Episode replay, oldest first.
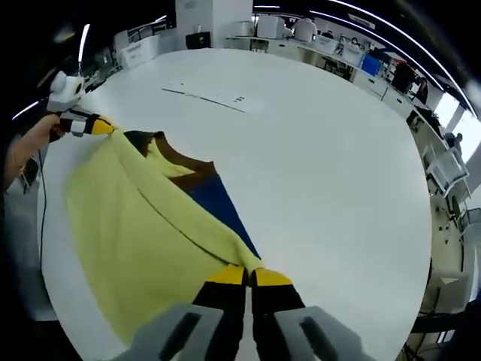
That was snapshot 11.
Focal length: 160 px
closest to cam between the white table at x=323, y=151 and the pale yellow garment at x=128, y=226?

the pale yellow garment

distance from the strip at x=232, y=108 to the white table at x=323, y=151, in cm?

17.3 cm

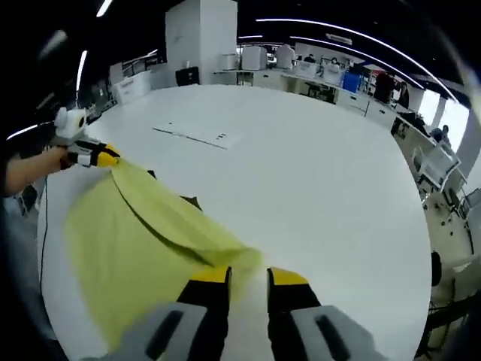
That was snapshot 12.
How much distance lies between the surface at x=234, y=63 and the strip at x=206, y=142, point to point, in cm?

238.8 cm

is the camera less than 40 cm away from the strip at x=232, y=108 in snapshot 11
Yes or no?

yes

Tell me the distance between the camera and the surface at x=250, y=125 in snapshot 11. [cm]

22.8 cm

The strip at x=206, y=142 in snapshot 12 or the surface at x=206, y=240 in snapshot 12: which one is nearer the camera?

the surface at x=206, y=240 in snapshot 12

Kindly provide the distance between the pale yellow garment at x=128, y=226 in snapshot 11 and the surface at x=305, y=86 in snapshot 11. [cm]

48.7 cm

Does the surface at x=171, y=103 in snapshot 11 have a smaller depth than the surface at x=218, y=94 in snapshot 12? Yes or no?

yes

